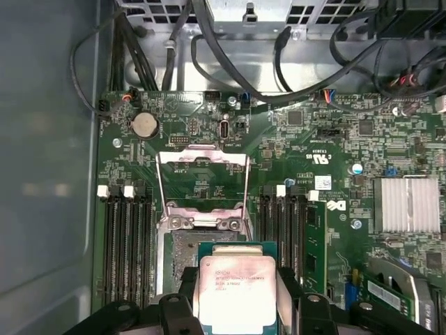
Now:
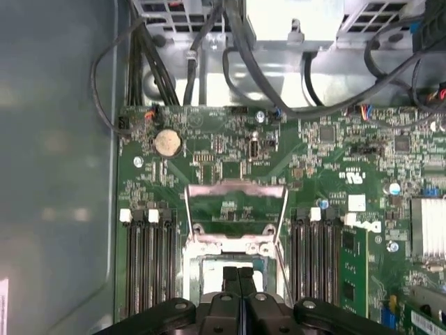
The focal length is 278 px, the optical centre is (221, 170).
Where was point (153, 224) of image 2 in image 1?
[129, 199]
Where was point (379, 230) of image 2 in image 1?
[344, 208]
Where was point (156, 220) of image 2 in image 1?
[131, 195]
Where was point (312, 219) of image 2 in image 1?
[278, 195]
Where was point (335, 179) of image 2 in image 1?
[302, 160]
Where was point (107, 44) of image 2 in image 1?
[88, 31]
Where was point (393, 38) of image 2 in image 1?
[360, 29]
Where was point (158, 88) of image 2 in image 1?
[138, 76]
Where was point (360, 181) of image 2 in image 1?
[326, 162]
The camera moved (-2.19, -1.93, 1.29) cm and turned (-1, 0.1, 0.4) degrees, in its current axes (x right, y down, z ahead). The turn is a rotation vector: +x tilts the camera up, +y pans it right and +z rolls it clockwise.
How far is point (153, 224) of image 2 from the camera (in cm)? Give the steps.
In image 1: (129, 199)
Lens distortion: small
With the camera's turn undone = (129, 199) rotated by (1, -0.1, -0.4) degrees = (129, 195)
Shift in y = 195 - 224 = -29 px
Pixels from centre = 195 - 170 = 25 px
Depth = (focal length * move down - pixels from centre * move ahead) / shift = (278 * (-1.93) - 25 * 1.29) / (-29) = (-536.54 - 32.25) / (-29) = -568.79 / (-29) = 19.6 cm
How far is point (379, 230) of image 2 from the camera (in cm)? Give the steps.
In image 1: (344, 208)
Lens distortion: small
With the camera's turn undone = (344, 208) rotated by (1, -0.1, -0.4) degrees = (343, 202)
Shift in x = 343 - 379 = -36 px
Pixels from centre = 343 - 221 = 122 px
Depth = (focal length * move right - pixels from centre * move ahead) / shift = (278 * (-2.19) - 122 * 1.29) / (-36) = (-608.82 - 157.38) / (-36) = -766.2 / (-36) = 21.3 cm
